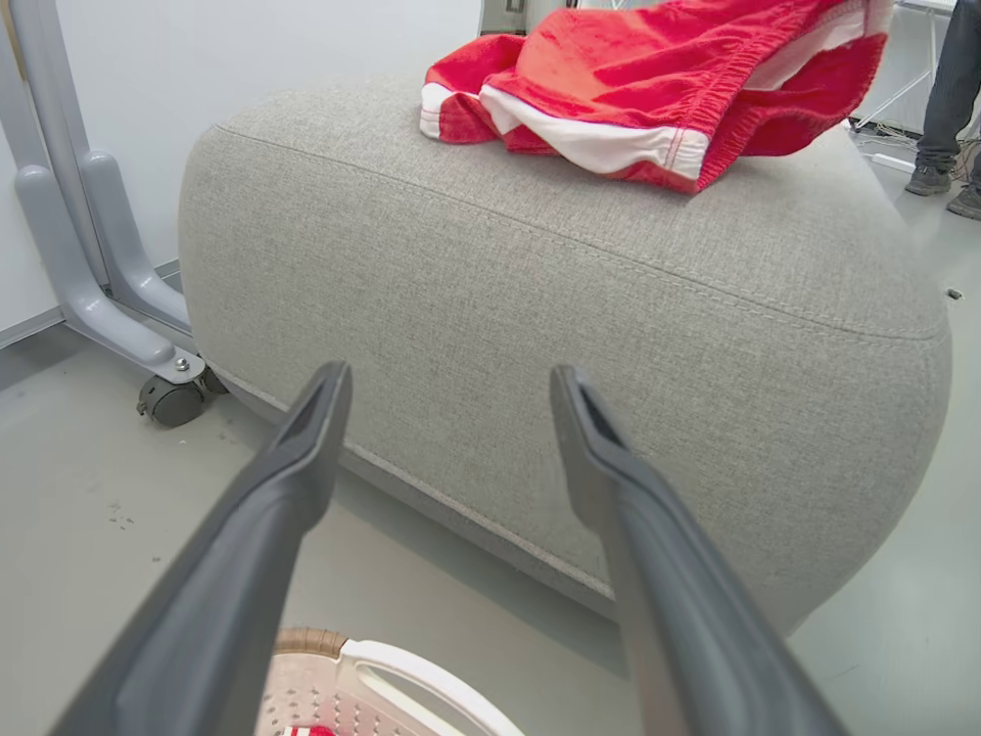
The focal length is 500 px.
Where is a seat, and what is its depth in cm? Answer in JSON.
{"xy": [548, 307], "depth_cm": 27.0}
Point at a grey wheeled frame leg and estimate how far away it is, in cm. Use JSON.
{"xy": [59, 251], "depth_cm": 53.5}
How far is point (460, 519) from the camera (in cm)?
38.8
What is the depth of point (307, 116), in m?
0.36
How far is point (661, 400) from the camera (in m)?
0.26
